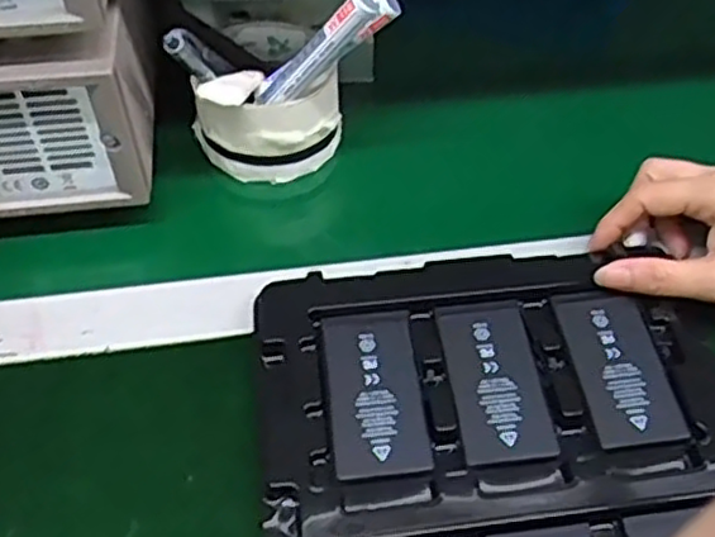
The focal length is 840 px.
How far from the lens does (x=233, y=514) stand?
0.359 metres

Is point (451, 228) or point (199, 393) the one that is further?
point (451, 228)

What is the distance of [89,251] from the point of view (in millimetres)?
516

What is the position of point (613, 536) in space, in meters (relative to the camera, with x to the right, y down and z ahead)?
(0.106, 0.111, 0.345)

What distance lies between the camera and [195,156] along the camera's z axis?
0.512 m

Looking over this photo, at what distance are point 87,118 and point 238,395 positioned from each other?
0.157 m

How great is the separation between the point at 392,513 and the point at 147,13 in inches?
12.87

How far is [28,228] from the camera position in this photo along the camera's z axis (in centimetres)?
46.8

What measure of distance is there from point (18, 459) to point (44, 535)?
0.041 m

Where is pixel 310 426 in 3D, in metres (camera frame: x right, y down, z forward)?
(-0.021, 0.071, 0.379)

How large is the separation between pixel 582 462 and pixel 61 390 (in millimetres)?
245

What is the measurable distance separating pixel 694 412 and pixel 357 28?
243 mm

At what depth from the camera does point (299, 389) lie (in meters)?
0.387

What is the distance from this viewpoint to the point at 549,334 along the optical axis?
1.343 feet

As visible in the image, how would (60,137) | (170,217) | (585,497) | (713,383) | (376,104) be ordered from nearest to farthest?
(585,497) < (713,383) < (60,137) < (170,217) < (376,104)

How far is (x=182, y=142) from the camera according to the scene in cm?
51.3

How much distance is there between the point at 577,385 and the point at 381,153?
0.356 meters

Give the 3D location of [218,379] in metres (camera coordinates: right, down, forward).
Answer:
(-0.067, 0.053, 0.408)

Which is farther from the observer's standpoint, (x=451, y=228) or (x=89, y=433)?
(x=451, y=228)

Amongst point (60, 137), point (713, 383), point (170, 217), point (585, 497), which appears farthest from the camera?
point (170, 217)

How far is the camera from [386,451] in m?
0.371

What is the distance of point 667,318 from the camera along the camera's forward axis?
1.356ft
